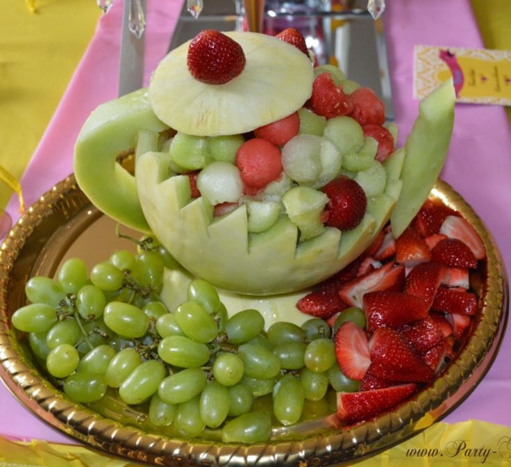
Question: Edge to edge, how wide is the whole strawberry located at 214,58? Roughly is fine. Reply in plain English.
Answer: 3cm

Question: Edge to edge, how wide is the paper tag located at 464,73? Roughly is fine. Reply in plain English.
Answer: 4cm

Question: Along whichever side is longest, how long is the red fruit chunk located at 370,402? Roughly is fine. Reply in plain English.
Answer: I'd say 5cm.

Question: wondering how long the green grape located at 182,351 is
Roughly is fine. Reply in plain English.
Answer: 3cm.

Question: quick check: the paper tag located at 464,73 or the red fruit chunk located at 370,402 closer to cam? Reply in plain English.
Answer: The red fruit chunk.

Question: What depth does the camera see the whole strawberry located at 214,58 at? Roughly is fine. Reply in plain English.
Answer: Estimated at 52cm.

